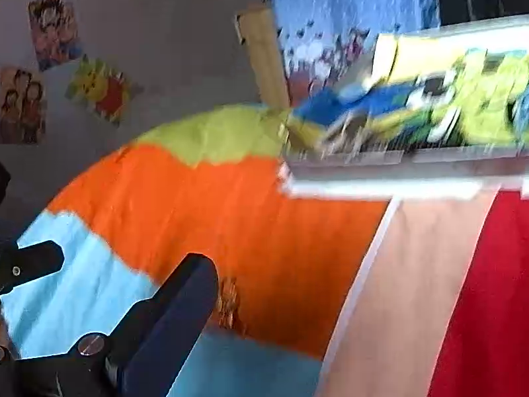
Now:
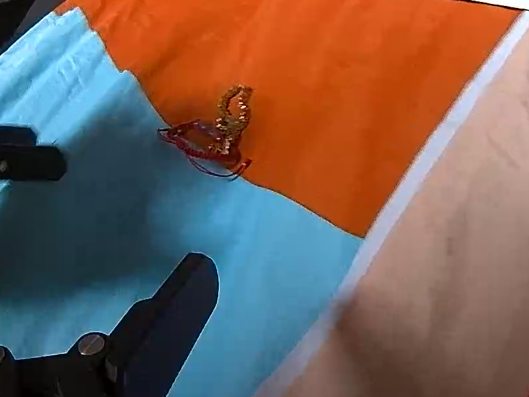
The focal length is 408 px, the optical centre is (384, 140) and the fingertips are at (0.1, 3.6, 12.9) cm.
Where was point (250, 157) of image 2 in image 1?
[247, 324]
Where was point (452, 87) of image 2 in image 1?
[353, 267]
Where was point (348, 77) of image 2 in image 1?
[292, 268]
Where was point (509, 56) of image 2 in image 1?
[384, 238]
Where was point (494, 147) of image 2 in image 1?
[381, 300]
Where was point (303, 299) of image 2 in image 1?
out of view
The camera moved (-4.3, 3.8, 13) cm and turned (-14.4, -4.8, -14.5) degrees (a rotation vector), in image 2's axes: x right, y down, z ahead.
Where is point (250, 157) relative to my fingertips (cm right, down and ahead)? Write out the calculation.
Same point in image 1: (247, 324)
Lens distortion: too large to triangulate
Depth by eye ≈ 21.2 cm
Right of the camera ≈ -7.3 cm
Down from the camera ≈ 0.9 cm
Offset = (right, down, depth) - fingertips = (-7.3, 0.9, 21.2) - (0.1, 3.6, 12.9) = (-7.4, -2.7, 8.3) cm
Between the fingers? no
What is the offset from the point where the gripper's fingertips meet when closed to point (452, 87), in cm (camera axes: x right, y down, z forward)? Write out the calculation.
Same point in image 1: (353, 267)
Lens distortion: small
Corrected for the turn = (353, 267) rotated by (14.4, 4.8, 14.5) degrees = (371, 154)
Parallax in x = 371 - 452 = -81 px
Pixels from centre = 371 - 384 = -13 px
Depth = (focal length · move right - pixels from centre · move ahead) / parallax = (408 · (-4.3) - (-13) · 13) / (-81) = (-1754.4 - (-169)) / (-81) = -1585.4 / (-81) = 19.6 cm
Right of the camera = (x - centre x) · depth / focal length = (452 - 384) · 19.6 / 408 = 3.3 cm
Down from the camera = (y - centre y) · depth / focal length = (87 - 140) · 19.6 / 408 = -2.5 cm
Offset = (right, down, depth) - fingertips = (3.3, -2.5, 19.6) - (0.1, 3.6, 12.9) = (3.2, -6.1, 6.7) cm
Between the fingers? no
